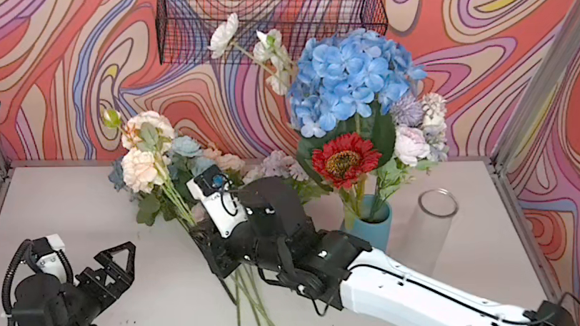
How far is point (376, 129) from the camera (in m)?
0.784
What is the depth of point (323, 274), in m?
0.585
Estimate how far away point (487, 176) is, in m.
1.233
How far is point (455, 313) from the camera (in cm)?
51.0
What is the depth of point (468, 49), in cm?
106.9
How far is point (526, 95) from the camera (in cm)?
115.6
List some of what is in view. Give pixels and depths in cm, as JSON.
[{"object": "bright blue hydrangea stem", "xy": [344, 73], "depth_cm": 67.3}, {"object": "white poppy flower stem", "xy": [267, 52], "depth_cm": 80.6}, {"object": "red gerbera flower stem", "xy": [346, 162], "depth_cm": 76.6}]
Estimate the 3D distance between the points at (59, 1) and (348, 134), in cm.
60.5
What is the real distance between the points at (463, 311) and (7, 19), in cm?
94.0
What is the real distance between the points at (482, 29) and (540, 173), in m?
0.348
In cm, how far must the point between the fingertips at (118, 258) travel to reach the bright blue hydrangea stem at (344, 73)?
45.5
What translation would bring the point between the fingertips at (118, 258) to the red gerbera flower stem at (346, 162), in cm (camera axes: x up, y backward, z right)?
14.9, 9.1, 35.3
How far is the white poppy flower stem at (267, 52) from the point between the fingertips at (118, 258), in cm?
40.5
